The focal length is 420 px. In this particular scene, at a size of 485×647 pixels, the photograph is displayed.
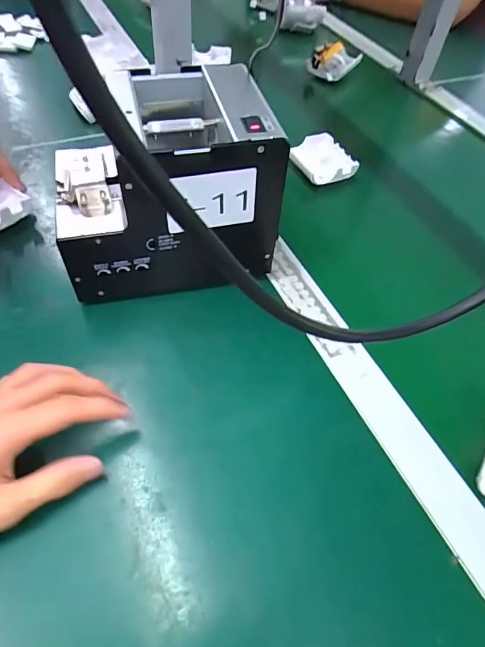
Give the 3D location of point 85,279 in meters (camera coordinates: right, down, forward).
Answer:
(-0.133, -0.038, 0.361)

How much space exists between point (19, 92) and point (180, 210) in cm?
48.9

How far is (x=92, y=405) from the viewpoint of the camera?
287 mm

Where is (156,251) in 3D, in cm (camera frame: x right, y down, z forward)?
(-7.2, -6.0, 35.6)

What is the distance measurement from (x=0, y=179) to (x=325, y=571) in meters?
0.47

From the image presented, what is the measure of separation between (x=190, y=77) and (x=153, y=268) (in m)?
0.16

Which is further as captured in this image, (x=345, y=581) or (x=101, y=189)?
(x=101, y=189)

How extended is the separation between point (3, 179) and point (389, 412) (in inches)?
17.24

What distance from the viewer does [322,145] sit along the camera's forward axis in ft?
1.78

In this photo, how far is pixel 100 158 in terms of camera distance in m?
0.38

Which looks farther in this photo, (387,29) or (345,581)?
(387,29)

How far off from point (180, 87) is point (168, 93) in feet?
0.05

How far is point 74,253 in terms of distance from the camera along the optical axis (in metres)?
0.34

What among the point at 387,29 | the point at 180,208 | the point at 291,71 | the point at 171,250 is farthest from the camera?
the point at 387,29

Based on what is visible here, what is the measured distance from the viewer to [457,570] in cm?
28.2

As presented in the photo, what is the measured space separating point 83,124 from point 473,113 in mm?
647

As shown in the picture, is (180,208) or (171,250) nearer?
(180,208)

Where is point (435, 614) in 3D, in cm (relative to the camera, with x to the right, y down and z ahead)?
(12.1, 18.4, 26.8)

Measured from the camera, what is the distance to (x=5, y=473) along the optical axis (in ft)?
0.85

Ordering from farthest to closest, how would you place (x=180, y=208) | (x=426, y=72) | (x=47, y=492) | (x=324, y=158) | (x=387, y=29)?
1. (x=387, y=29)
2. (x=426, y=72)
3. (x=324, y=158)
4. (x=180, y=208)
5. (x=47, y=492)

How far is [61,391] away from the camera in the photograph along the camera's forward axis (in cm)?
28.5

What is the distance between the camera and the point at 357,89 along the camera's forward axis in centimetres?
76.5

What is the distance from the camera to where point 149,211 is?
1.063 feet
